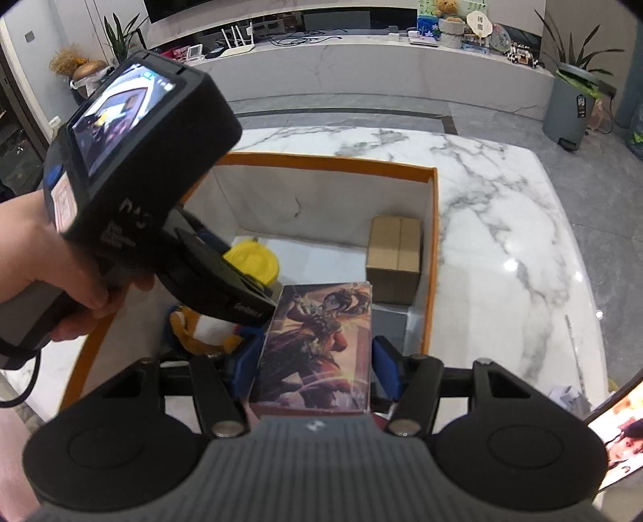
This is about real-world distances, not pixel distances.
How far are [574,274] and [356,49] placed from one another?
4.962 ft

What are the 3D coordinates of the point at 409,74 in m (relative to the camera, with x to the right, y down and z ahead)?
(0.491, -1.042, 1.303)

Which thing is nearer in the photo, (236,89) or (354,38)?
(354,38)

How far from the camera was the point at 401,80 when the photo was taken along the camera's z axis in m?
1.345

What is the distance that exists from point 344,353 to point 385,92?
5.563ft

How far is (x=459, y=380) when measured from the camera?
3.18 inches

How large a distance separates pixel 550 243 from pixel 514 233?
5.8cm

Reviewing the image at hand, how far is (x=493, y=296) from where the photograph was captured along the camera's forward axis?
10.94 inches

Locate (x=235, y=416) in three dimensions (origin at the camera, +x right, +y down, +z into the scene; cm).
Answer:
(-1.8, 3.3, 6.0)

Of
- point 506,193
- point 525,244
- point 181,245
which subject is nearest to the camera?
point 181,245

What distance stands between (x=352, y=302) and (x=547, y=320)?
260 millimetres

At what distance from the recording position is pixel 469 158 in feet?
1.348

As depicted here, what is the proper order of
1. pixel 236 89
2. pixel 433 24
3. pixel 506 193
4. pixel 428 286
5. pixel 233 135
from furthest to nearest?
pixel 236 89 > pixel 433 24 > pixel 506 193 > pixel 428 286 > pixel 233 135

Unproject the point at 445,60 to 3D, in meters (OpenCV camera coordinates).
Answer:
(0.665, -1.084, 1.174)

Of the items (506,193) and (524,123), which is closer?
(506,193)

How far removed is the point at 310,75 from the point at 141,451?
1784 millimetres

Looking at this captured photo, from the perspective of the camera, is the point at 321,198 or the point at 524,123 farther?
the point at 524,123

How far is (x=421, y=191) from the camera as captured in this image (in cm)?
24.4

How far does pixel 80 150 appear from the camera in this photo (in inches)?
3.31

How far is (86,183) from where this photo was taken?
78 millimetres

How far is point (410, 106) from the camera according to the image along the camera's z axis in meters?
1.345

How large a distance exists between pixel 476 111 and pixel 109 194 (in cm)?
174.0

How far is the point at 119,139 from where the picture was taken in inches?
3.13
